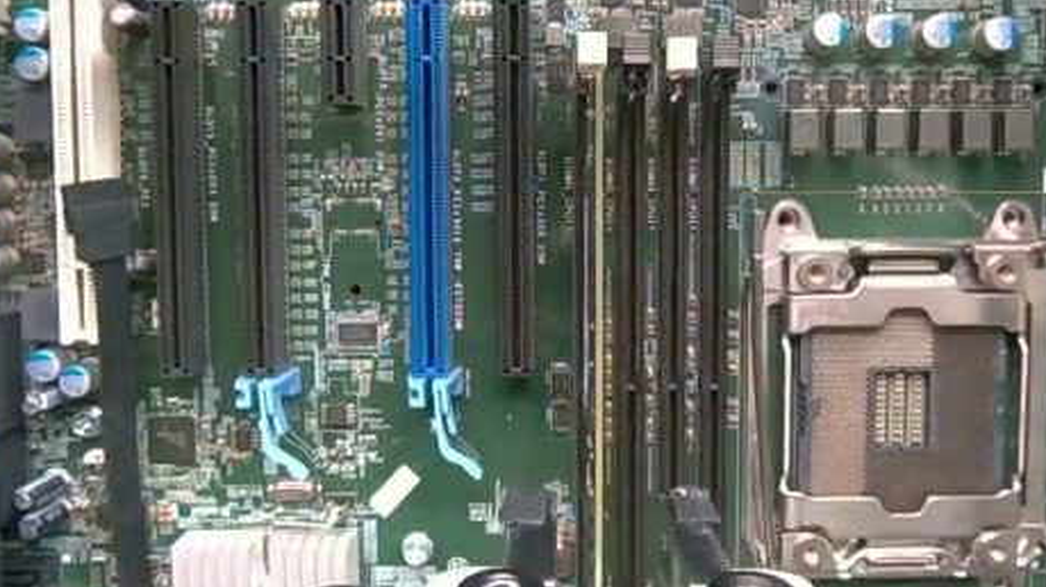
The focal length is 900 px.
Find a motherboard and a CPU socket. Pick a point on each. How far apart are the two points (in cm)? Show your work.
Motherboard: pixel (490, 128), depth ≈ 22.3 cm
CPU socket: pixel (903, 353), depth ≈ 22.3 cm
Offset across the image ≈ 11.7 cm
Depth offset = 22.3 - 22.3 = 0.0 cm
Distance = √(offset across the image² + depth offset²) = √(11.7² + 0.0²) = 11.7 cm
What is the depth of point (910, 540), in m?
0.223
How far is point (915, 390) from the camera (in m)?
0.225
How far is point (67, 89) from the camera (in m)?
0.207
